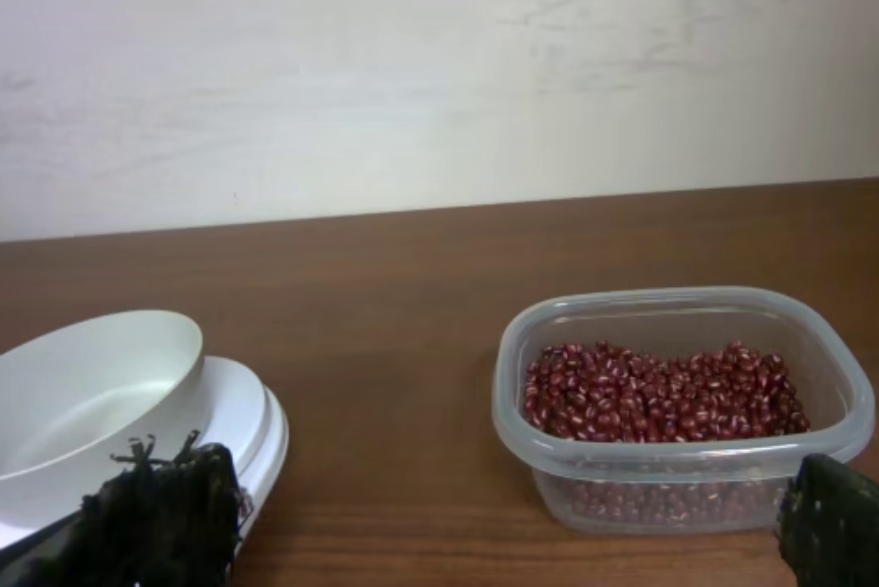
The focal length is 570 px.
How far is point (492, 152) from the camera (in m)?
0.60
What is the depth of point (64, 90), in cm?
58.5
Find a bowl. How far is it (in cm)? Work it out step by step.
Pixel: (698, 487)
Edge pixels: (494, 410), (874, 410)
Span in pixels = 874 - 494 = 380 px
Real span ~ 15.5 cm
Depth = focal length * real span / span in pixels = 570 * 15.5 / 380 = 23.2 cm
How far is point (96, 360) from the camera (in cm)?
31.9
